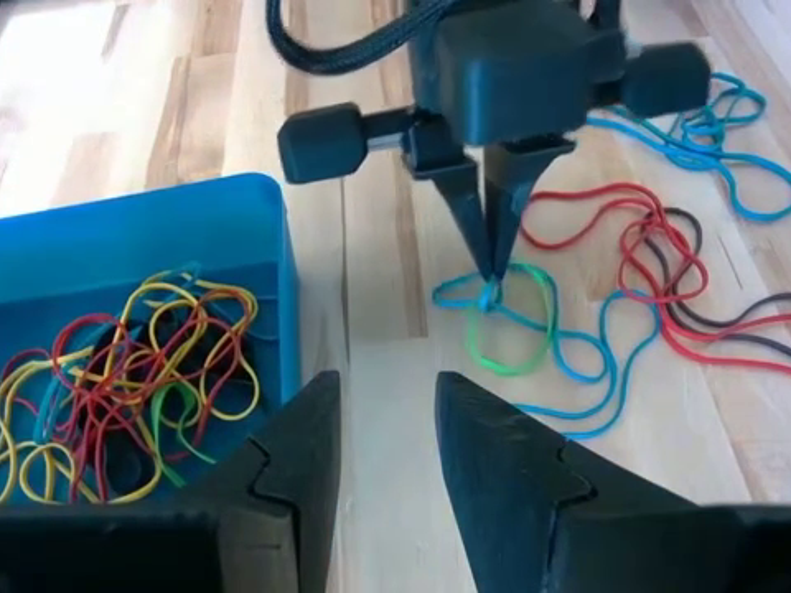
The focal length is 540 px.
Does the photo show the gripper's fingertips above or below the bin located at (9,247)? Below.
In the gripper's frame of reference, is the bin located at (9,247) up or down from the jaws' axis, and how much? 2.1 centimeters down.
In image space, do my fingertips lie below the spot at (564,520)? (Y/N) N.
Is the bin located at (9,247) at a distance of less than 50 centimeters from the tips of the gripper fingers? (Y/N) Y.
